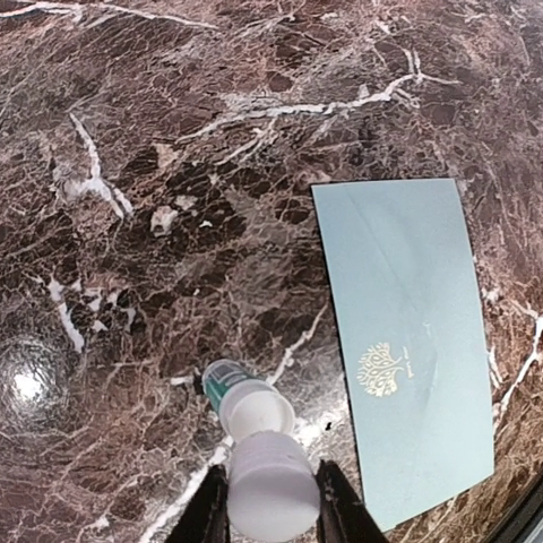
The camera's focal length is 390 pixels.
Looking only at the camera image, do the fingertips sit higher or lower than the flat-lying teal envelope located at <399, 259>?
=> Lower.
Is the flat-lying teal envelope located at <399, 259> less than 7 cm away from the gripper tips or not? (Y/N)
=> N.
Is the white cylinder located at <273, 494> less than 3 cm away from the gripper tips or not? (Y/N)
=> Y.
